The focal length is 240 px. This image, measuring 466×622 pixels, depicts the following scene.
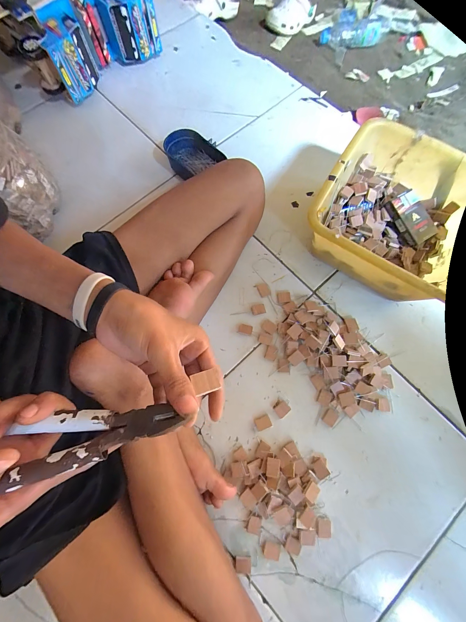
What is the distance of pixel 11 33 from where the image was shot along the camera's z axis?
0.57 meters

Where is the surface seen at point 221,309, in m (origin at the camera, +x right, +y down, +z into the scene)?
(-0.021, -0.004, 0.459)

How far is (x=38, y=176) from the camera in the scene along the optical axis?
1.393 feet

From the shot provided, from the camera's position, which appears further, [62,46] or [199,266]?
[62,46]

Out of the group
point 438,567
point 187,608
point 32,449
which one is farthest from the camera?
point 438,567

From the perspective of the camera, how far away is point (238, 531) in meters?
0.38

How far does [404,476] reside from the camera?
394mm

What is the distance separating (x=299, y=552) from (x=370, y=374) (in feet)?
0.96

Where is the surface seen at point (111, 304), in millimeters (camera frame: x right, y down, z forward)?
(-110, -6, 221)

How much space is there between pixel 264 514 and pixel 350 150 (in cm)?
59.7

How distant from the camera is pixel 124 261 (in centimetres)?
37.6

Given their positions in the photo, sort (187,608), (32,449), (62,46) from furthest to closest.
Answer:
(62,46) > (187,608) > (32,449)

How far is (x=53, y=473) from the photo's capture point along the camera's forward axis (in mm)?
186

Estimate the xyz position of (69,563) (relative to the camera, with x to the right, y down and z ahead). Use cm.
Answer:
(-18.3, 28.3, 27.4)

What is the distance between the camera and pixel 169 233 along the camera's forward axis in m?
0.37

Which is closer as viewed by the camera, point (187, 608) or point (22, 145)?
point (187, 608)

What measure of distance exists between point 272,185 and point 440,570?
2.345ft

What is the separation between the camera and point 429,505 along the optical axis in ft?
1.25

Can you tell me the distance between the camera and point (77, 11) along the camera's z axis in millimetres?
527

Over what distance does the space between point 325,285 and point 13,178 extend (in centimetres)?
56.0

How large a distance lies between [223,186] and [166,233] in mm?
119

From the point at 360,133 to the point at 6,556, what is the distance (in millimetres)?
740

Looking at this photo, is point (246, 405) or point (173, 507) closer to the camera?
point (173, 507)
